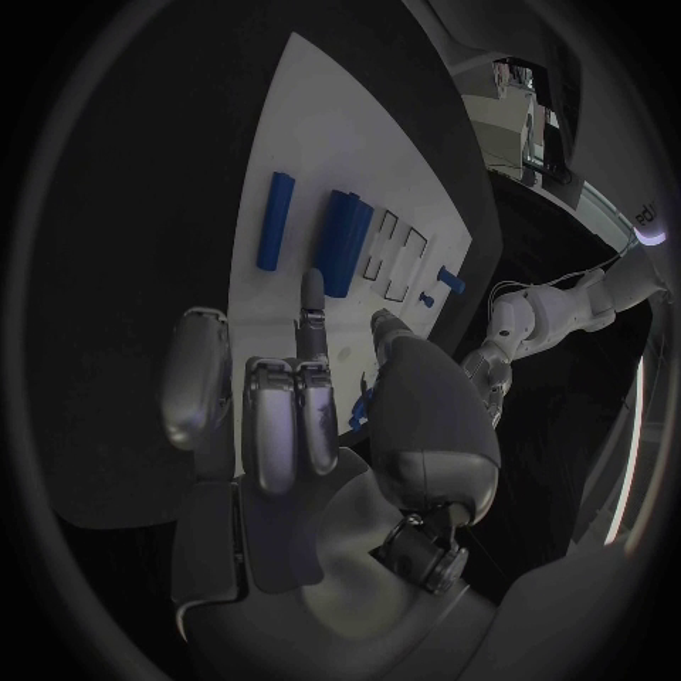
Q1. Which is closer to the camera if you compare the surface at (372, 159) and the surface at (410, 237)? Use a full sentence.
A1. Of the surface at (372, 159) and the surface at (410, 237), the camera is closer to the surface at (372, 159).

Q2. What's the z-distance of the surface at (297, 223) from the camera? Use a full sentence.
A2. The picture puts the surface at (297, 223) at a depth of 128 millimeters.

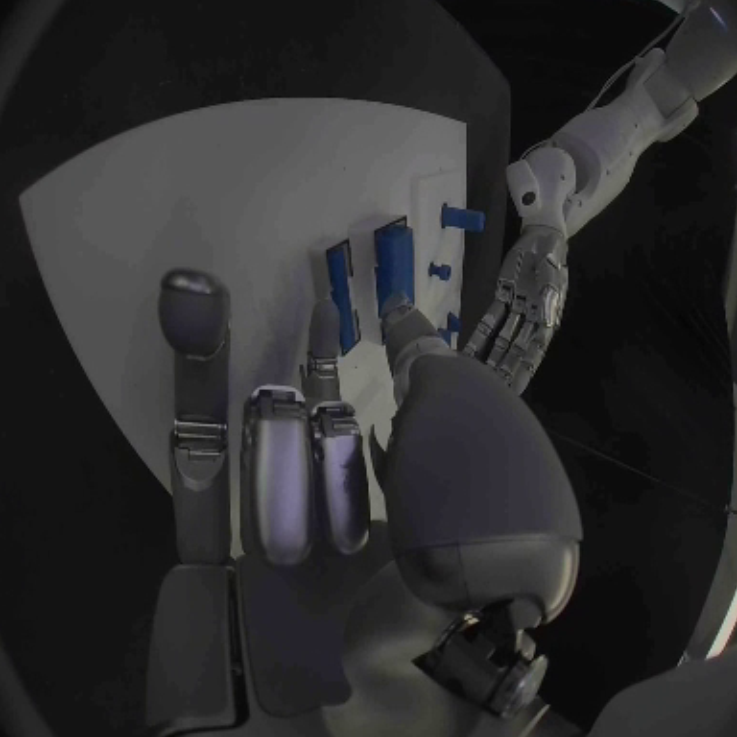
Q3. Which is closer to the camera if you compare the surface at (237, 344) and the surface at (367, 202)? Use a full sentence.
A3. Of the surface at (237, 344) and the surface at (367, 202), the camera is closer to the surface at (237, 344).

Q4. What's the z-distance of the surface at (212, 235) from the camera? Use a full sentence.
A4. The picture puts the surface at (212, 235) at a depth of 92 millimeters.

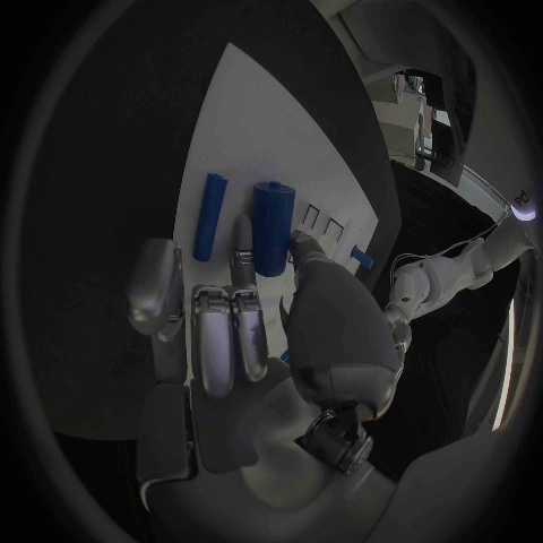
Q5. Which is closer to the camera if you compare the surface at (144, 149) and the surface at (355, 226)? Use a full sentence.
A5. Of the surface at (144, 149) and the surface at (355, 226), the camera is closer to the surface at (144, 149).

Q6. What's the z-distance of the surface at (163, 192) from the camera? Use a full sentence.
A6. The picture puts the surface at (163, 192) at a depth of 85 millimeters.

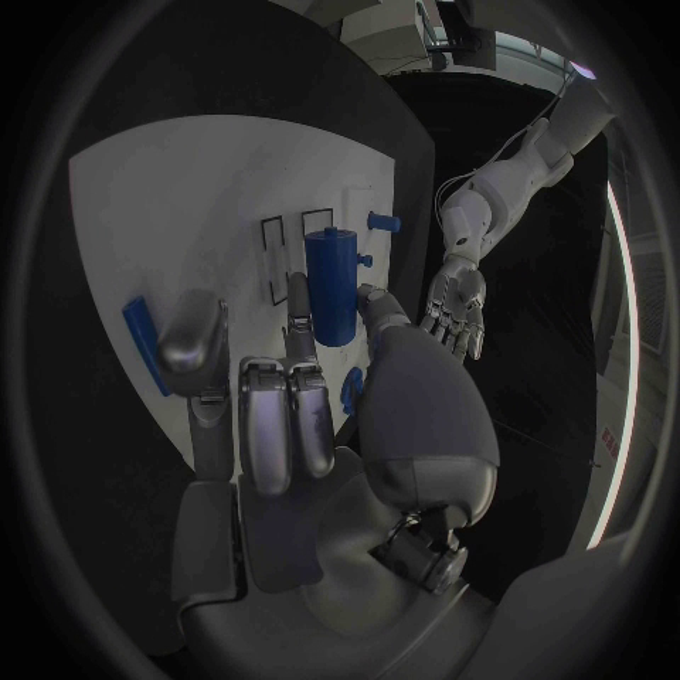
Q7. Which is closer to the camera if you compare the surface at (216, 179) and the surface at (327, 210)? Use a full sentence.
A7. Of the surface at (216, 179) and the surface at (327, 210), the camera is closer to the surface at (216, 179).

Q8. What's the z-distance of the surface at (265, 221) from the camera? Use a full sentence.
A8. The picture puts the surface at (265, 221) at a depth of 123 millimeters.

